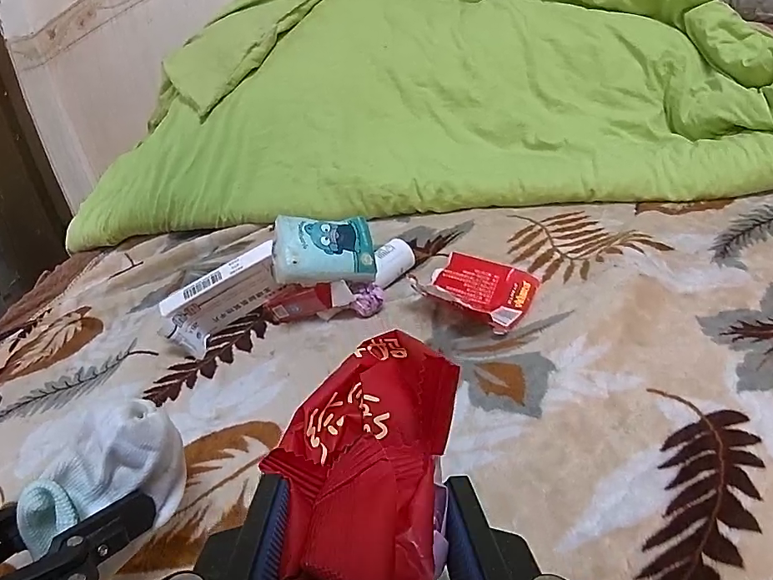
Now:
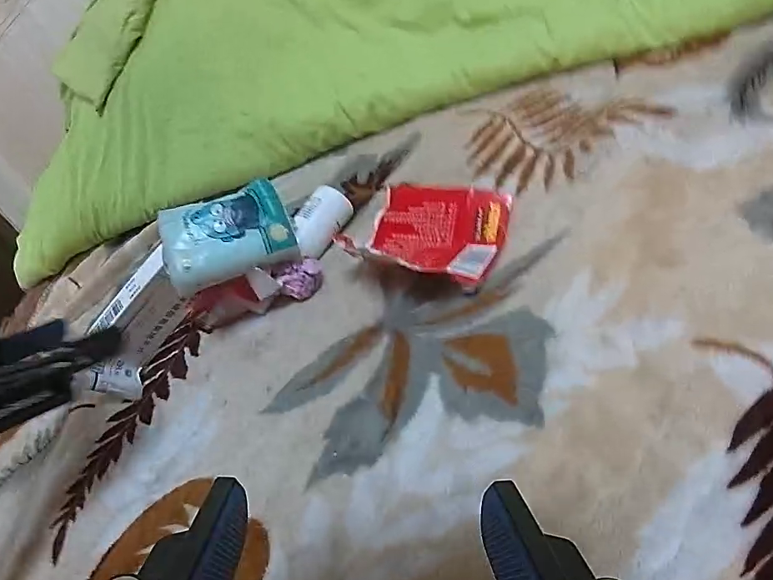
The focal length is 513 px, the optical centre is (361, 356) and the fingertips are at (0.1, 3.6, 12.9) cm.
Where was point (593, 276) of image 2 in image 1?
[588, 339]
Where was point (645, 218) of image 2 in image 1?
[632, 311]
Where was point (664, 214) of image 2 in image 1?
[645, 314]
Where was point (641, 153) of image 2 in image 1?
[639, 271]
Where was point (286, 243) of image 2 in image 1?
[370, 268]
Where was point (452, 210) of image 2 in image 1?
[495, 280]
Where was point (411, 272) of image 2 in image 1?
[462, 311]
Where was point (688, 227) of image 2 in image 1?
[660, 325]
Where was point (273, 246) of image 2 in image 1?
[359, 268]
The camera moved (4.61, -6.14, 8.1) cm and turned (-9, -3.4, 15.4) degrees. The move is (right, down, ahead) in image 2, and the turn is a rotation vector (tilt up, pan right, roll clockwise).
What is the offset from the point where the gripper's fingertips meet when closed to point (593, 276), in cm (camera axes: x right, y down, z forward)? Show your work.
Match in image 1: (588, 339)
Lens distortion: significant, but it mostly cancels in the depth
Without the rotation = (588, 339) rotated by (9, 3.4, -15.4) degrees = (607, 189)
Parallax in y = 189 - 276 = -87 px
Pixels from centre = 189 - 356 = -167 px
Depth = (focal length * move down - pixels from centre * move ahead) / parallax = (513 * (-6.14) - (-167) * 8.1) / (-87) = (-3149.82 - (-1352.7)) / (-87) = -1797.12 / (-87) = 20.7 cm
Right of the camera ≈ 10.2 cm
Down from the camera ≈ -3.5 cm
From the fingertips = (right, down, depth) - fingertips = (10.2, -3.5, 20.7) - (0.1, 3.6, 12.9) = (10.1, -7.1, 7.8) cm
Between the fingers? no
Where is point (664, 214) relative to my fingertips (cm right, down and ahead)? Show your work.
Match in image 1: (645, 314)
Lens distortion: significant, but it mostly cancels in the depth
Without the rotation = (645, 314) rotated by (9, 3.4, -15.4) degrees = (663, 144)
Parallax in y = 144 - 214 = -70 px
Pixels from centre = 144 - 356 = -212 px
Depth = (focal length * move down - pixels from centre * move ahead) / parallax = (513 * (-6.14) - (-212) * 8.1) / (-70) = (-3149.82 - (-1717.2)) / (-70) = -1432.62 / (-70) = 20.5 cm
Right of the camera ≈ 14.3 cm
Down from the camera ≈ -6.6 cm
From the fingertips = (right, down, depth) - fingertips = (14.3, -6.6, 20.5) - (0.1, 3.6, 12.9) = (14.2, -10.2, 7.6) cm
Between the fingers? no
